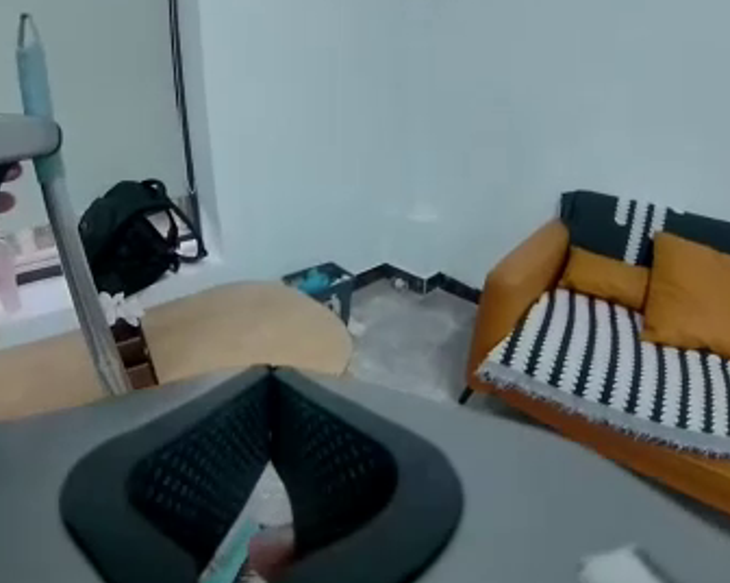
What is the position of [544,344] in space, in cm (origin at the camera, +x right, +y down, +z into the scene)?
(47.8, 15.3, 89.3)

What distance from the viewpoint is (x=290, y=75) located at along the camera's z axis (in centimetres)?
103.4

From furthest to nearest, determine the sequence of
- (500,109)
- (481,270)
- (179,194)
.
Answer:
1. (481,270)
2. (500,109)
3. (179,194)

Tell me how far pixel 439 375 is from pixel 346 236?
73.7 centimetres

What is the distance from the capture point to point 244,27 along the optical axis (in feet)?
2.733

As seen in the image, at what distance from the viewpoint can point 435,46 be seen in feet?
4.176

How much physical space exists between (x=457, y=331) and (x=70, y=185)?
170.7 centimetres

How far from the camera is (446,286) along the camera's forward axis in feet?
6.014

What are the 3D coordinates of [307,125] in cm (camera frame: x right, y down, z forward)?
(-20.7, -65.6, 117.9)

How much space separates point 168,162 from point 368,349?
1.130 m

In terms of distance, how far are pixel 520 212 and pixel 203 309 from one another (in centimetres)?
130.4

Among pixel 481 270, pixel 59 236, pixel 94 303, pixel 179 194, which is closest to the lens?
pixel 59 236

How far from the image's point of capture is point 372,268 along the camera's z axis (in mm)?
1827

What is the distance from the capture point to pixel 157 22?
776 millimetres

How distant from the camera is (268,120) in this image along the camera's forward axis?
1052mm

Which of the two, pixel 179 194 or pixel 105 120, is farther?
pixel 179 194

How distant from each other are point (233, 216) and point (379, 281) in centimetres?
100.1

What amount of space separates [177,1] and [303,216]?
1.029 metres

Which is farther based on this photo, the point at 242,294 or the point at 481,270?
the point at 481,270

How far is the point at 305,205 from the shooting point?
4.361 feet

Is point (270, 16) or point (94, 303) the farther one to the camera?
point (270, 16)

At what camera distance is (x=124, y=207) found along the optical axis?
0.807 metres

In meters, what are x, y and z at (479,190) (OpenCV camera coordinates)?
(0.535, -0.438, 1.480)
